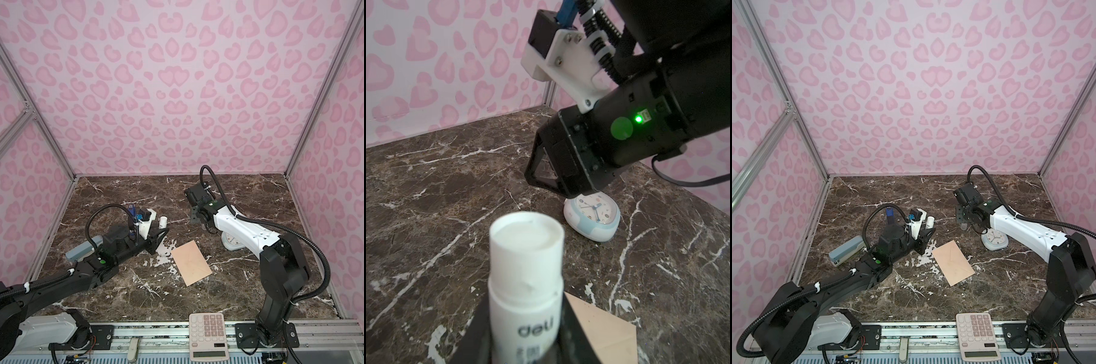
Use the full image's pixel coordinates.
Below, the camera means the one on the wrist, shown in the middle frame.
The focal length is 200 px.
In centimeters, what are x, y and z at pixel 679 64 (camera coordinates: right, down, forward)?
(7.2, -6.1, 12.3)

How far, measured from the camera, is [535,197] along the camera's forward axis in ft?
1.357

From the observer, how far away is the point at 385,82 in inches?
15.12

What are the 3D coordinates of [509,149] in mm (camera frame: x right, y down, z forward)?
(-100, -77, 511)

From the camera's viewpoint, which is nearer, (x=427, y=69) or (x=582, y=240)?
(x=582, y=240)

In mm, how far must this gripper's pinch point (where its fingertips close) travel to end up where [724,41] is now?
150

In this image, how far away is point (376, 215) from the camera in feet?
0.954

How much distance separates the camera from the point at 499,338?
0.063 m

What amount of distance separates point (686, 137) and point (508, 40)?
57.9cm

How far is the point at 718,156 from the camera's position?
58.1cm

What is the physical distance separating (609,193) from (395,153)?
0.476 meters

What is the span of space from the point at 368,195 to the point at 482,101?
0.393 metres

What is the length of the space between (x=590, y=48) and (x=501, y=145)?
0.376 m

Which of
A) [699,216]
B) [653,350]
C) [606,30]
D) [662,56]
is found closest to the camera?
[662,56]

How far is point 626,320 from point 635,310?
22mm

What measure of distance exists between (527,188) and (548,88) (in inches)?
19.42

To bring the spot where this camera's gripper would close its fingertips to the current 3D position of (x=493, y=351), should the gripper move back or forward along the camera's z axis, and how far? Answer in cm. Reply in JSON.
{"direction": "back", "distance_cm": 2.7}

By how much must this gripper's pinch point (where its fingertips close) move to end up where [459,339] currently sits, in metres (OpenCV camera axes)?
(-0.089, 0.117, 0.128)

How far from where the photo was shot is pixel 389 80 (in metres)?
0.386

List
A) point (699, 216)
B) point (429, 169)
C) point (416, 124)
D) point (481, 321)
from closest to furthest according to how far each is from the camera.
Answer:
point (481, 321) → point (429, 169) → point (416, 124) → point (699, 216)

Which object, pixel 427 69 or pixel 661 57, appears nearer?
pixel 661 57

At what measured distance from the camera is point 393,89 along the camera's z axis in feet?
1.314

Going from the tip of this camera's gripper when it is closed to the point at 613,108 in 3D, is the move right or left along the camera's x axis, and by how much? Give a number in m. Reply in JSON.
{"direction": "right", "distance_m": 0.058}

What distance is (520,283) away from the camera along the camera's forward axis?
0.057 metres

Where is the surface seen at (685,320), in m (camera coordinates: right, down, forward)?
(0.195, 0.187, 0.322)

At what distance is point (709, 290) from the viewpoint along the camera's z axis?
0.374m
